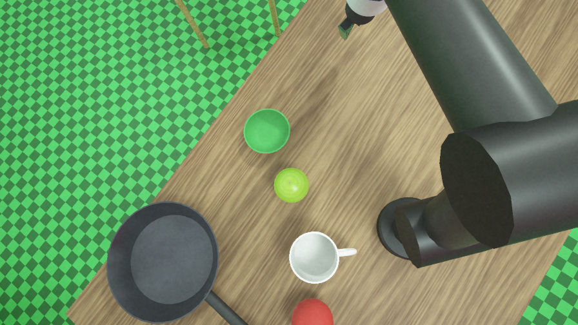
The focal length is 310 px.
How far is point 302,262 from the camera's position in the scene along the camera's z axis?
0.642m

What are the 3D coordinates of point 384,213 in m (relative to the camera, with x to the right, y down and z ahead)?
(0.191, 0.101, 0.617)

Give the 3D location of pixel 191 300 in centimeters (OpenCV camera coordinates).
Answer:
(-20.0, 28.5, 63.5)

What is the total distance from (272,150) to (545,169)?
20.77 inches

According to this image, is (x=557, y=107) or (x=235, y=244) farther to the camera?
(x=235, y=244)

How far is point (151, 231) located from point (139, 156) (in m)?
0.959

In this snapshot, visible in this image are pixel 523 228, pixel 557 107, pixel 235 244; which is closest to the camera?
pixel 523 228

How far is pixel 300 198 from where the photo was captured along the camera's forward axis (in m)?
0.632

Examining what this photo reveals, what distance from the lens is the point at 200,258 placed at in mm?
664

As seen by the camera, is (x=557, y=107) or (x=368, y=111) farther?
(x=368, y=111)

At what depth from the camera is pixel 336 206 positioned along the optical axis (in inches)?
26.12

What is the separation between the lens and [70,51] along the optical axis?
1693 mm

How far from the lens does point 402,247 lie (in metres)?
0.600

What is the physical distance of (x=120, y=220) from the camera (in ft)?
4.804

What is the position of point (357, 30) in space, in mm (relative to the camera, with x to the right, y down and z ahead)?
(164, -318, 746)

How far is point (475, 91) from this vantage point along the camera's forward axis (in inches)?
9.67

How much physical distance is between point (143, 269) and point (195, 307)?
0.157 meters

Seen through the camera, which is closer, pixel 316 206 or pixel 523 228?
pixel 523 228

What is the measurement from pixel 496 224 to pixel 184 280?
2.003 ft

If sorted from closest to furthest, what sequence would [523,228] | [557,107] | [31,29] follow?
[523,228]
[557,107]
[31,29]

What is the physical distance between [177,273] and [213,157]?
26.3 centimetres

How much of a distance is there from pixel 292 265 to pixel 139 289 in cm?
35.2

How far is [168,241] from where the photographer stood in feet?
2.227
